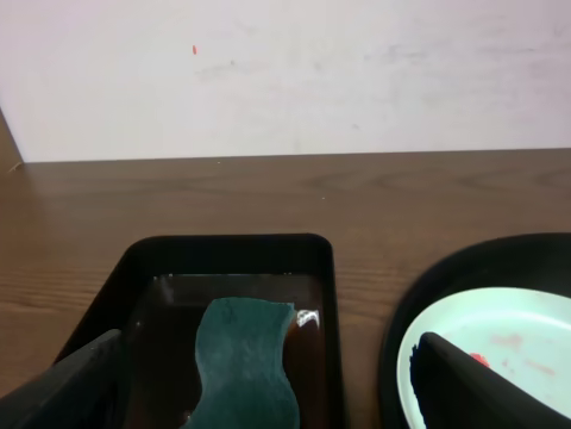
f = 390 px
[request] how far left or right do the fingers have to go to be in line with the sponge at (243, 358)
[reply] 1.8 cm to the left
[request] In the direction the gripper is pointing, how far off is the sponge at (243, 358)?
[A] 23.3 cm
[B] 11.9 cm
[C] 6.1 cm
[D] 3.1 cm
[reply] [B]
